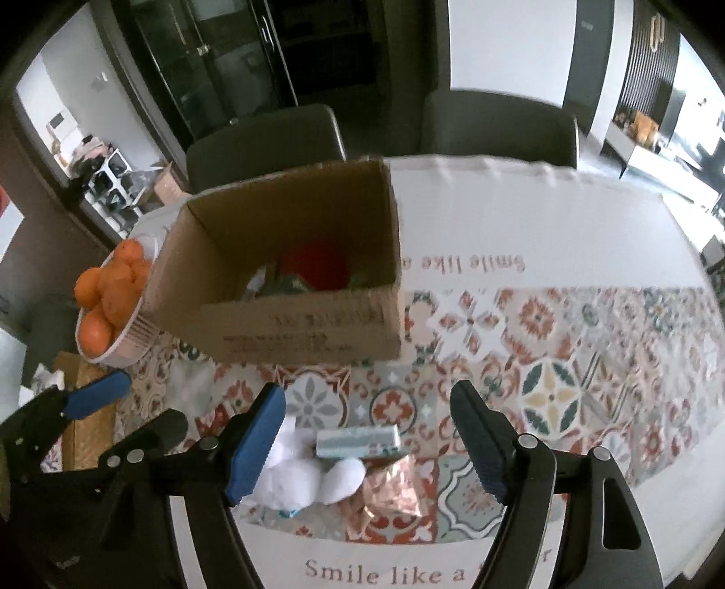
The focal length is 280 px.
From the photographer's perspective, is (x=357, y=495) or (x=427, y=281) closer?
(x=357, y=495)

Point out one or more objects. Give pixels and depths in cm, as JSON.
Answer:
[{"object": "crumpled copper foil wrapper", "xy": [392, 492], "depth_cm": 21.8}, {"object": "small teal packet", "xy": [358, 442], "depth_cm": 22.1}]

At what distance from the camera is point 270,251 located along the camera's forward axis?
0.34m

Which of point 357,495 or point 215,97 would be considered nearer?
point 357,495

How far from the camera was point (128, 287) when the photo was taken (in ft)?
0.96

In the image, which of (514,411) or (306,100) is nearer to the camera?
(514,411)

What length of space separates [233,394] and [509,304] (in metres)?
0.36

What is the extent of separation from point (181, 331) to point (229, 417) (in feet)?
0.40

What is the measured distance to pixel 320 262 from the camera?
303 millimetres

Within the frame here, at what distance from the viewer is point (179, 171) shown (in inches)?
49.36

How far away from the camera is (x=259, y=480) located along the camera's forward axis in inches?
8.20

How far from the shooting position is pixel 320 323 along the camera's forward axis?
0.666 ft

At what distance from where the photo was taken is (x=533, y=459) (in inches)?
2.48

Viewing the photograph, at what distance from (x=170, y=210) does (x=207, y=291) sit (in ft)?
1.40

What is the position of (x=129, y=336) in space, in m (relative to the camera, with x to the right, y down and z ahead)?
(-0.353, 0.036, 0.303)

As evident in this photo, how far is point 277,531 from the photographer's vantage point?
22.8 centimetres

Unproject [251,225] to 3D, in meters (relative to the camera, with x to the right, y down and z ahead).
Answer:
(-0.136, -0.102, 0.300)

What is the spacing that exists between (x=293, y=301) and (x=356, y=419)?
0.16 metres
